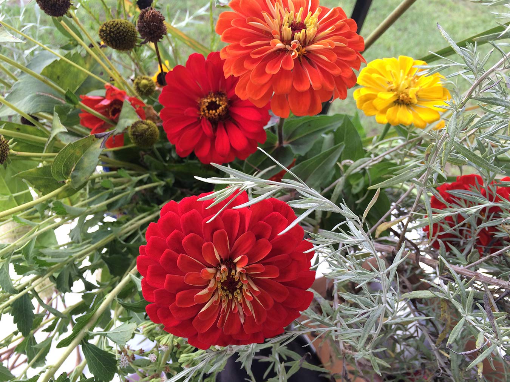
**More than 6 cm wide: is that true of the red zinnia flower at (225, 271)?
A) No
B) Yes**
B

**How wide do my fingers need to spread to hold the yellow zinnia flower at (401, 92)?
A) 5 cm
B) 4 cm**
A

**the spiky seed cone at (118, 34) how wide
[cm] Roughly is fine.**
2 cm

